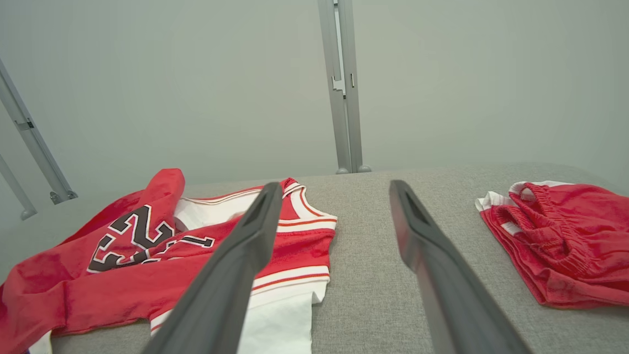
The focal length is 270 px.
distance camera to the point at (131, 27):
697 millimetres.
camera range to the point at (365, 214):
359 millimetres.
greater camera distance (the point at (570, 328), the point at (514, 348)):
The point at (570, 328).
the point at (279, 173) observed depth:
834 millimetres.
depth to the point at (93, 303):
266 millimetres.
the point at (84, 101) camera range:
808 millimetres.
